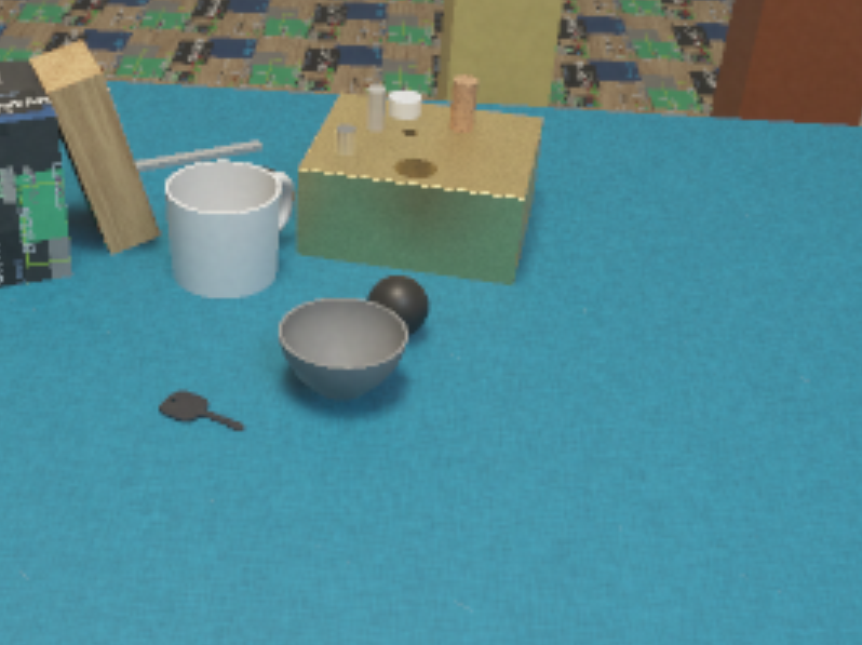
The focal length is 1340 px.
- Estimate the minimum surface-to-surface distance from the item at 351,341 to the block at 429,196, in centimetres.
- about 11 centimeters
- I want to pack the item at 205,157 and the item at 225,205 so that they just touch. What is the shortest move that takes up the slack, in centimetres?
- about 14 centimeters
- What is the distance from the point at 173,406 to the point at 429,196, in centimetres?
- about 25 centimeters
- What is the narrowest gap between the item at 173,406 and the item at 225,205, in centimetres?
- about 12 centimeters
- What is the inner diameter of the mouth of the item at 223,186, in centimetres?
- about 8 centimeters
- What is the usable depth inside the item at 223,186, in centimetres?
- about 7 centimeters
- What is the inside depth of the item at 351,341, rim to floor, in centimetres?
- about 4 centimeters
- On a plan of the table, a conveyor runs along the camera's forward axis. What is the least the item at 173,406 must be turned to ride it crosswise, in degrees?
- about 26°
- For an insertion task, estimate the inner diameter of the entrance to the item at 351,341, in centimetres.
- about 8 centimeters
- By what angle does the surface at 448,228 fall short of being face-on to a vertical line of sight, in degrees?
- about 90°
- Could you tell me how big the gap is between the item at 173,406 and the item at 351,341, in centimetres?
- about 5 centimeters
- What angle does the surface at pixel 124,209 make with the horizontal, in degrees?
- about 90°
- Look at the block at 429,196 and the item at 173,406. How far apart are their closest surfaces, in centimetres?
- about 19 centimeters
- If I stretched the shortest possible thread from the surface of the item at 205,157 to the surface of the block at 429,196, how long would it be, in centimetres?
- about 7 centimeters
